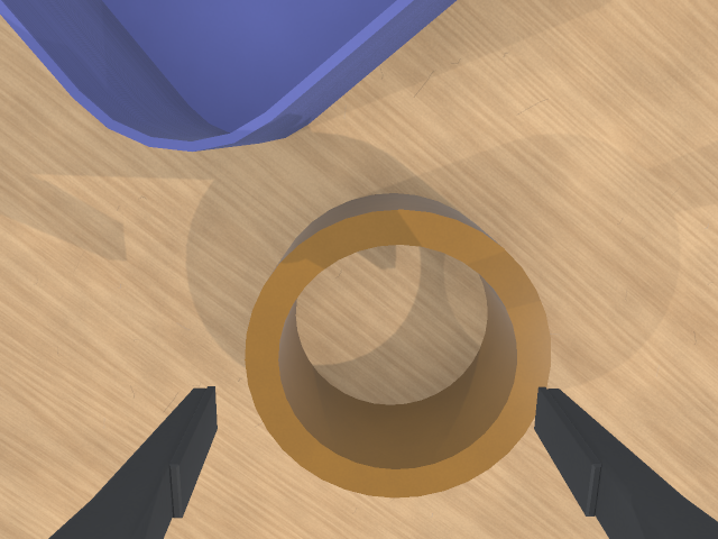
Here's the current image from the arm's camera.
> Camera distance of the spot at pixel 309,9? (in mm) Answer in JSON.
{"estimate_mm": 209}
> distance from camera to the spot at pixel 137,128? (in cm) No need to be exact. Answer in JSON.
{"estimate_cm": 14}
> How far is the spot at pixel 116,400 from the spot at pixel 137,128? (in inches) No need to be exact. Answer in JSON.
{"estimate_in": 6}
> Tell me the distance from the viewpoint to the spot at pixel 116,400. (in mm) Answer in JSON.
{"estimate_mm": 247}
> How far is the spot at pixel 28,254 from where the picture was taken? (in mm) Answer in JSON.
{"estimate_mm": 233}
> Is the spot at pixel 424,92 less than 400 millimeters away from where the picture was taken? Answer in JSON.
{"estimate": true}
